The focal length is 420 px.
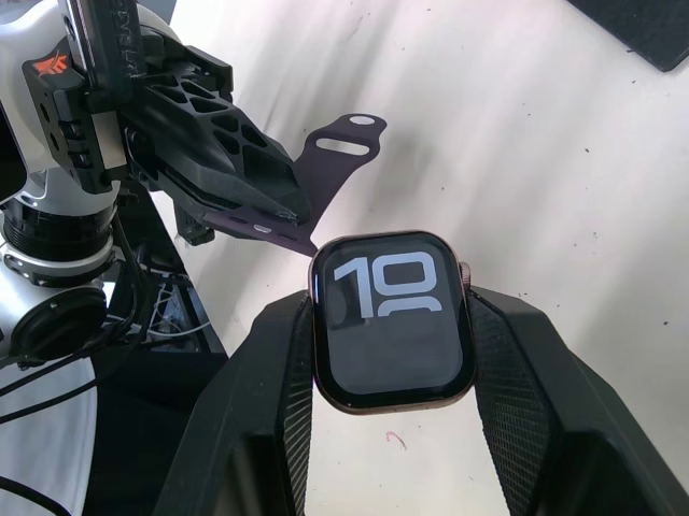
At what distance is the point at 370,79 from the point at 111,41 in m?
0.14

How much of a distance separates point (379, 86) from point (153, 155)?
0.13m

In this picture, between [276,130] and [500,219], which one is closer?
[500,219]

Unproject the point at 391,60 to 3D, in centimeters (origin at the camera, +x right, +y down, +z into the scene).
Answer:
(2.2, -10.4, 21.8)

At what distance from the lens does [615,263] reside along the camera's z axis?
0.12 metres

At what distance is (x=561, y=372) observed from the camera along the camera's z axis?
2.53 inches

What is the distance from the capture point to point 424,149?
0.621 ft

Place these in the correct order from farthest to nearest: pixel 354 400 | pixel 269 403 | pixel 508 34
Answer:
pixel 508 34
pixel 354 400
pixel 269 403

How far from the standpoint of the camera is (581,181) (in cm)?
13.5

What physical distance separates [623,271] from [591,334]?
2.1 cm

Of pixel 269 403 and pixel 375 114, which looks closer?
pixel 269 403

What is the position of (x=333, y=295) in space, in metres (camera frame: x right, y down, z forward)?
(-0.003, 0.009, 0.098)

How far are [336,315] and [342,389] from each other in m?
0.02

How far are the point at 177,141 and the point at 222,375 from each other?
0.282 feet

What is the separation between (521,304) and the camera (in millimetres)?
87

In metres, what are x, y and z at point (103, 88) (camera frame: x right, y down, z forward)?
(-0.078, -0.054, 0.131)

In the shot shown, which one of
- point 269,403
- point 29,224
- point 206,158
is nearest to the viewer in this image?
point 269,403

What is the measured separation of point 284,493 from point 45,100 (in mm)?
141

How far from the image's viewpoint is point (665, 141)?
0.12 meters

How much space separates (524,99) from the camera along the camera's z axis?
0.510 ft

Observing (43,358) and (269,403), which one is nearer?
(269,403)

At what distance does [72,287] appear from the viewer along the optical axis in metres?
0.28

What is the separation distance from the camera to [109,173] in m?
0.15
